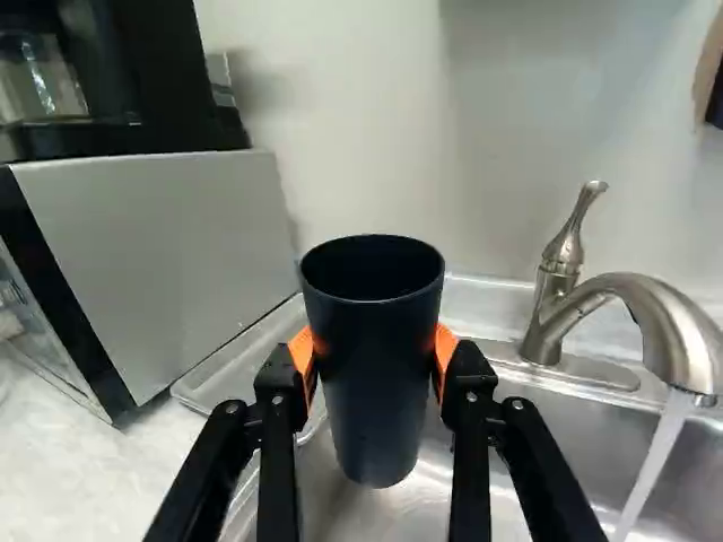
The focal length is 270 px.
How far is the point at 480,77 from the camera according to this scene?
39.5cm

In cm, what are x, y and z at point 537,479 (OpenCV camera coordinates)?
(5.9, 7.1, 9.4)

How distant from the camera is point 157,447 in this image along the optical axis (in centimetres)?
32.1

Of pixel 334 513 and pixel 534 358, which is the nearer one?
pixel 334 513

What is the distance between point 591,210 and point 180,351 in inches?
25.32

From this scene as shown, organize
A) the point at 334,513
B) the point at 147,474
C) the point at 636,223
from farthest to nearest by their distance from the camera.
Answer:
the point at 636,223 → the point at 334,513 → the point at 147,474

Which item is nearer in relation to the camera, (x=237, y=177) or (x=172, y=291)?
(x=172, y=291)

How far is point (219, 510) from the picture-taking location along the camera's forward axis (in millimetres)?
99

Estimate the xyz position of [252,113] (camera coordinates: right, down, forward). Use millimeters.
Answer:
(-248, -349, 561)

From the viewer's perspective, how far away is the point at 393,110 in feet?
1.505

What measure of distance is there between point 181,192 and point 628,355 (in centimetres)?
70.9

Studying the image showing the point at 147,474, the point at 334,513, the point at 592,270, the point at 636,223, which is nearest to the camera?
the point at 147,474

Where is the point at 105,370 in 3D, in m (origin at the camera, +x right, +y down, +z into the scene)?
(-0.303, 0.103, 0.302)

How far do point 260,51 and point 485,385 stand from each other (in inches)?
26.23

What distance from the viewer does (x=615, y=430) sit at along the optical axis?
363 mm

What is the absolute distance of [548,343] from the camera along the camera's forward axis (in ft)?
1.250

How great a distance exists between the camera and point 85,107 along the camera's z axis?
13.60 inches

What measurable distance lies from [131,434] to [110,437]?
2.6 centimetres

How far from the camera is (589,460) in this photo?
0.389m

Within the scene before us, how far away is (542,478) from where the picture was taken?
9.1 cm

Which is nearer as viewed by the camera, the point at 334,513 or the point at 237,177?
the point at 334,513

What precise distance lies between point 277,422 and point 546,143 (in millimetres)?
489

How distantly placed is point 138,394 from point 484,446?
1.377ft
